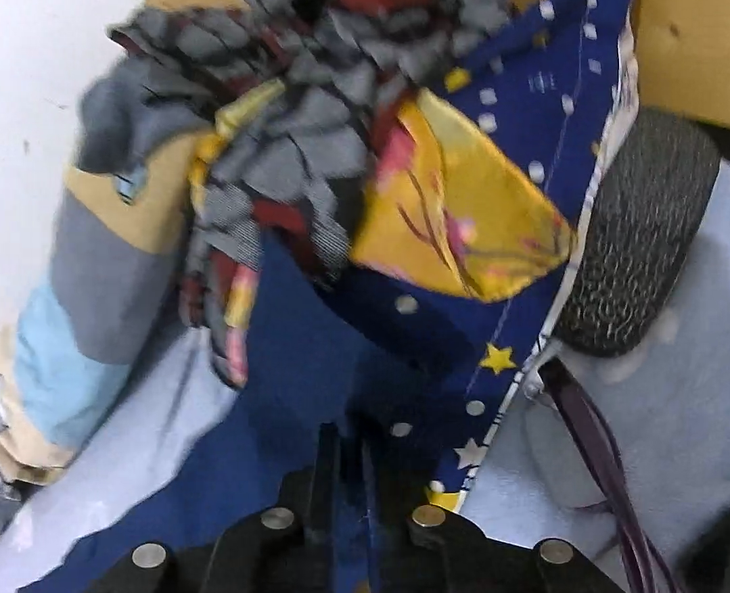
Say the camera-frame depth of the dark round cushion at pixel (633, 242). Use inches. 6 in
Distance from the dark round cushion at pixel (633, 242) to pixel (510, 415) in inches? 4 in
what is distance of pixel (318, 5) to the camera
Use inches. 9 in
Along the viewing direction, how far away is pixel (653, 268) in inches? 6 in
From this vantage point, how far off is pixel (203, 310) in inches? 10 in
